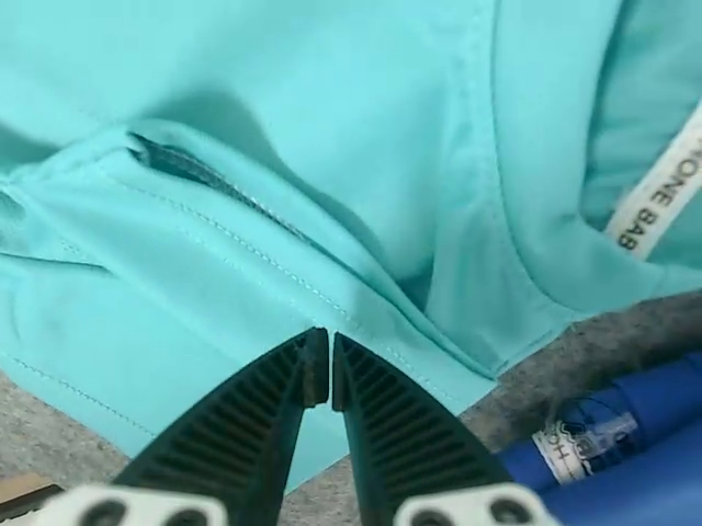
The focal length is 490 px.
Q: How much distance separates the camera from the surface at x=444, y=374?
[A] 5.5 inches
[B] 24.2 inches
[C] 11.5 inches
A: A
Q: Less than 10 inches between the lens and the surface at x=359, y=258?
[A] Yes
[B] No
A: A
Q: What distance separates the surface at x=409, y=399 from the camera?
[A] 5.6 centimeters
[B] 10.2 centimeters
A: B
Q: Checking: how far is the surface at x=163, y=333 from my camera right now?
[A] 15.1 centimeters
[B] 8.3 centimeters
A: A
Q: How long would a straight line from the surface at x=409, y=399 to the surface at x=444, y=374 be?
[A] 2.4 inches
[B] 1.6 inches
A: B
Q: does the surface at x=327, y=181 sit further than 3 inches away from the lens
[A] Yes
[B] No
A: A
